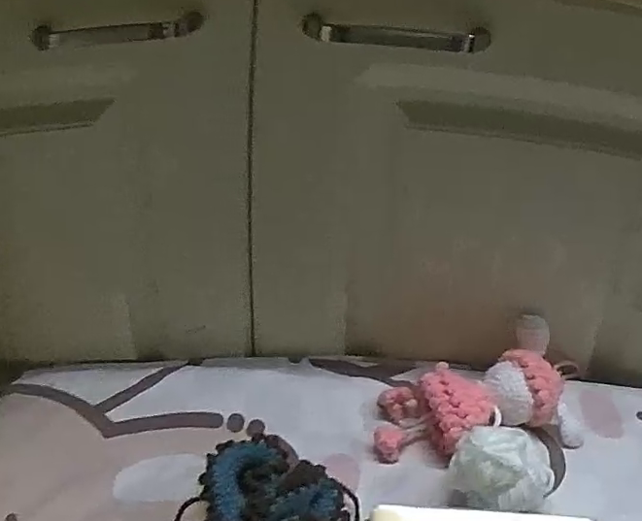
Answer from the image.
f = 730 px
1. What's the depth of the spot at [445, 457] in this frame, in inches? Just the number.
17.9
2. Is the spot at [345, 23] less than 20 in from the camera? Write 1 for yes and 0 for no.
1
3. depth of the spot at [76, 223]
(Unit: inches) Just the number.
19.1
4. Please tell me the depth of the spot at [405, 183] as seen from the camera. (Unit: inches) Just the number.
18.2
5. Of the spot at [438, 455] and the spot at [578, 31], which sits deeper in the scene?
spot at [438, 455]
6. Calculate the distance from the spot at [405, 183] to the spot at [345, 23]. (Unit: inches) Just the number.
4.5
